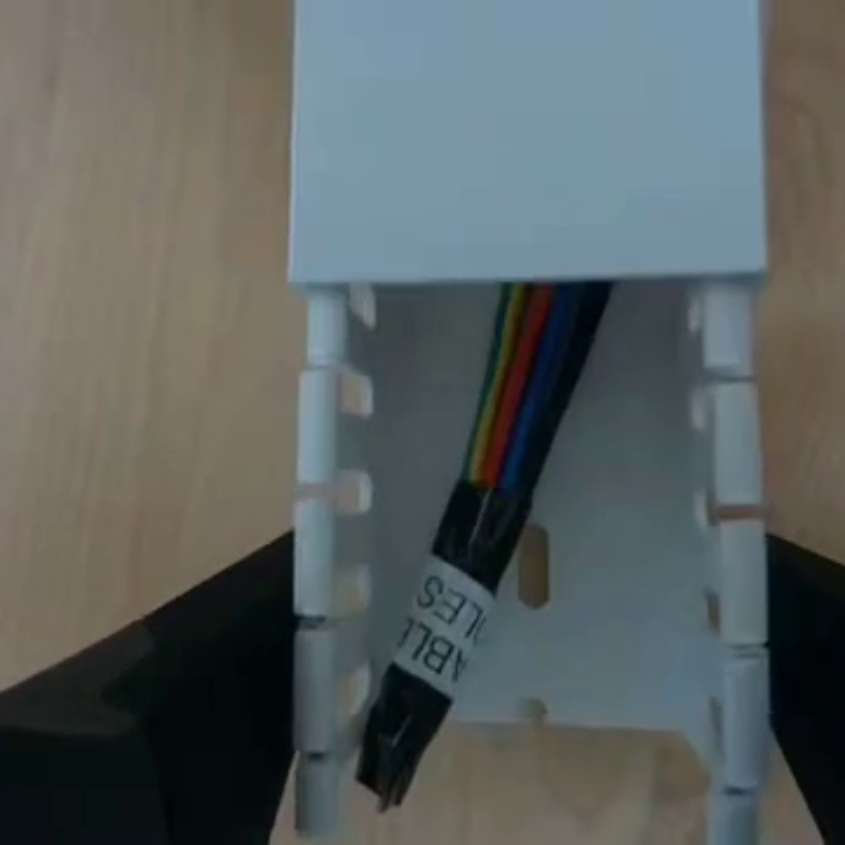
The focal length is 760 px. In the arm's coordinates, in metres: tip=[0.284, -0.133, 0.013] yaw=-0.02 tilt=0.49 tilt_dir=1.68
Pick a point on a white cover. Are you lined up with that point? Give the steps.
White cover: at (529, 144)
Spot straight below the gripper: (532, 559)
Error right in the image ~ -0.001 m
Error up in the image ~ 0.047 m
Image right, in the arm's axes = (cos(yaw), sin(yaw)) = (cos(-0.02), sin(-0.02)) = (1.000, -0.020)
Image up, in the arm's axes = (-sin(yaw), cos(yaw)) = (0.020, 1.000)
Move = error right * image right + error up * image up = -0.001 * (1.000, -0.020) + 0.047 * (0.020, 1.000) = (0.000, 0.047) m
New position = tip + move = (0.284, -0.133) + (0.000, 0.047) = (0.284, -0.086) m
Length of the move = sqrt(0.000**2 + 0.047**2) = 0.047 m
Lined up (within 0.02 m)? 0.047 >= 0.02, so no
